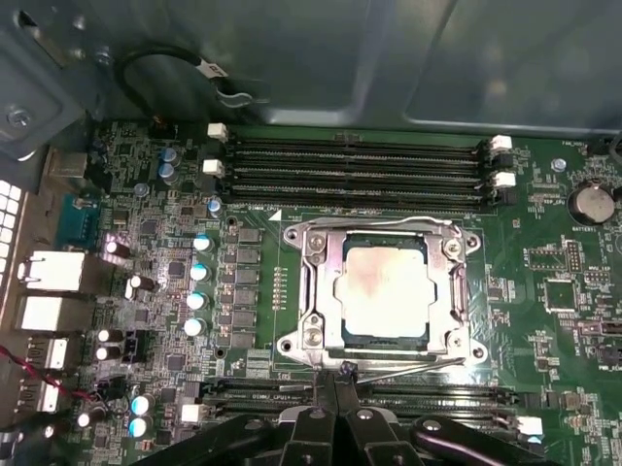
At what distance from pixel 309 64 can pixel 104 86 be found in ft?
0.312

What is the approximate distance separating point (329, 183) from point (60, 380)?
0.157 metres

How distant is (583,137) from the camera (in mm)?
218

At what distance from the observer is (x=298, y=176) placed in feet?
0.680

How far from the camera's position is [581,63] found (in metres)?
0.163

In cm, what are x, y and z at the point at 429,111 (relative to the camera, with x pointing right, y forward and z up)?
(6.3, 20.2, 6.7)

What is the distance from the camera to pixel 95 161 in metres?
0.200

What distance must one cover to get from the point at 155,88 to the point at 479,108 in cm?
16.4

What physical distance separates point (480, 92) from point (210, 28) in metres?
0.127

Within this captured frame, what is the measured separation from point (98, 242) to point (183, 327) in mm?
64

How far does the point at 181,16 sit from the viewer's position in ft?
0.487

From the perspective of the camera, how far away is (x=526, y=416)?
17.2cm

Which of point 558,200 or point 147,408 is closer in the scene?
point 147,408

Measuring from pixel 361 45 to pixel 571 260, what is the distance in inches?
6.14

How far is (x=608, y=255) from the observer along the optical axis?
0.204m

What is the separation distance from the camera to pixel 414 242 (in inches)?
7.84

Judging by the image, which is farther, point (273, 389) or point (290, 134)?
point (290, 134)

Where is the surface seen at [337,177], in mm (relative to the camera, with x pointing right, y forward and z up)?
(15, 207, 33)

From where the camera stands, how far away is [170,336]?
0.190 m

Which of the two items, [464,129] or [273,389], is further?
[464,129]

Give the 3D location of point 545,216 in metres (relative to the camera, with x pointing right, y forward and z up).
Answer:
(0.128, 0.208, 0.012)
